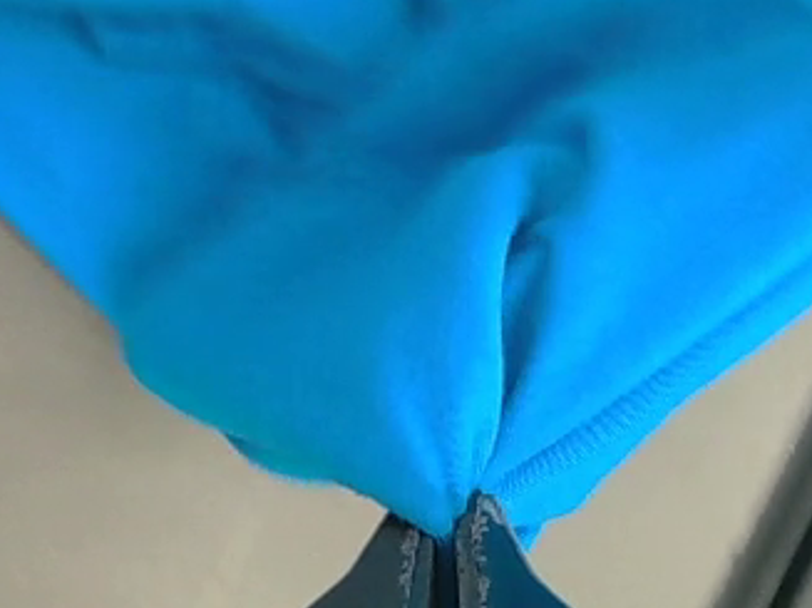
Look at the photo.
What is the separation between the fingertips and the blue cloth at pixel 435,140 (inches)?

5.1 in

